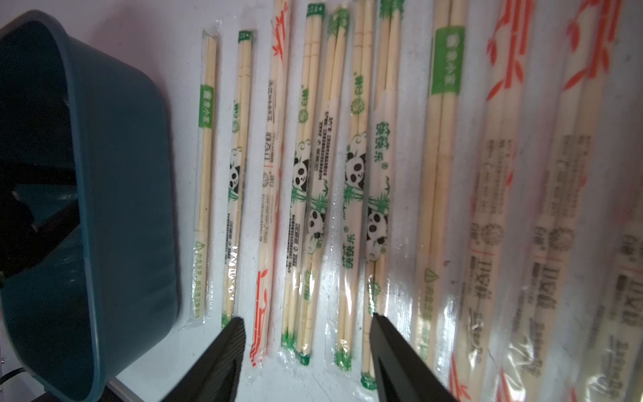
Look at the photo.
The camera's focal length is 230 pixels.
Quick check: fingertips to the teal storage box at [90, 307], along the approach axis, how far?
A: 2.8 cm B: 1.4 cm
A
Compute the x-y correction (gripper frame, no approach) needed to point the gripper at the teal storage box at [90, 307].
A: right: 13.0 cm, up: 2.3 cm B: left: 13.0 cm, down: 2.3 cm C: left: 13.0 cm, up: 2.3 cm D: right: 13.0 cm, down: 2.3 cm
B
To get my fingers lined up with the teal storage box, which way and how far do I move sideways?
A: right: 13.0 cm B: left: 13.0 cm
B
